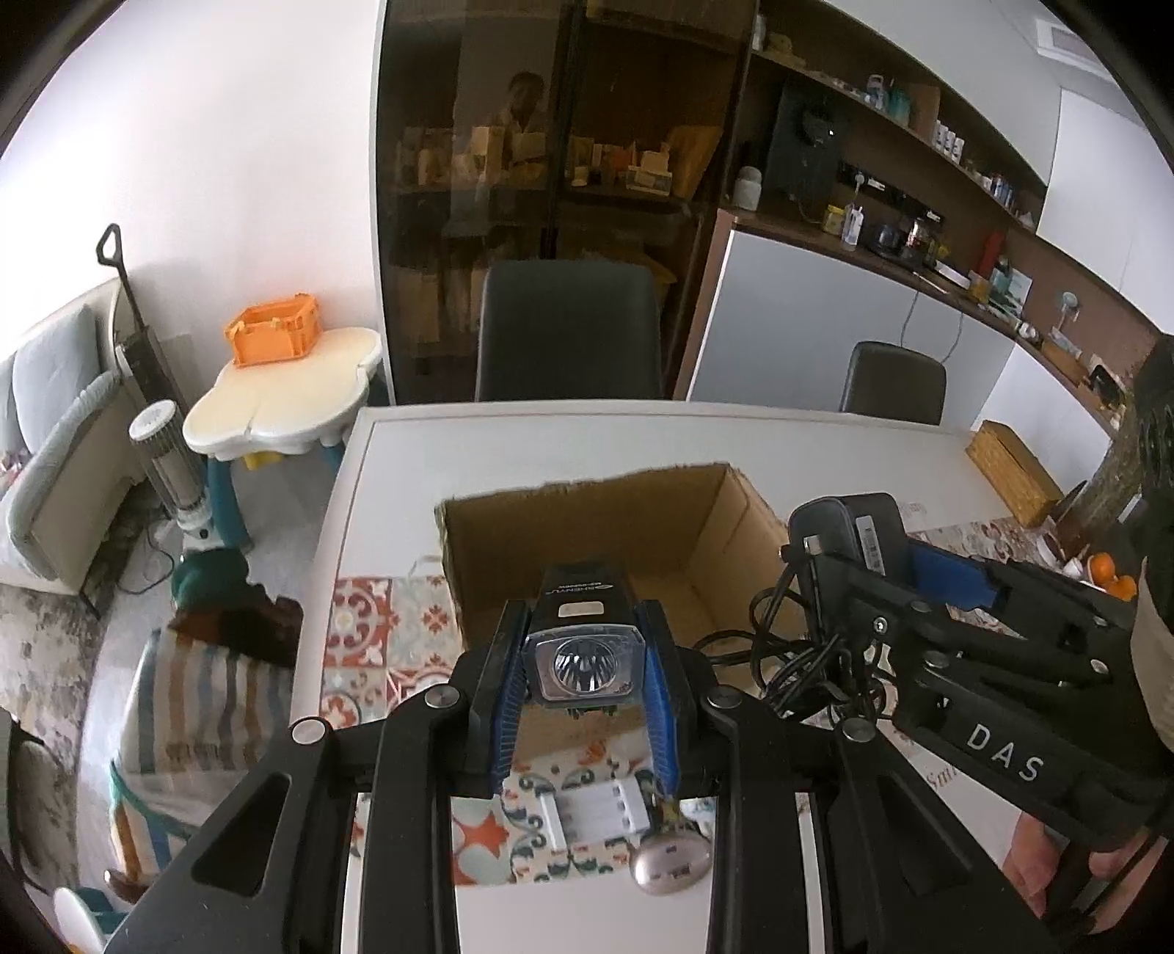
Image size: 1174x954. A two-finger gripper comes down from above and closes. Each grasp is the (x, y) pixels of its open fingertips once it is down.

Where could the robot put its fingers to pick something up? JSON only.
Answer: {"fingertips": [[559, 778], [579, 860]]}

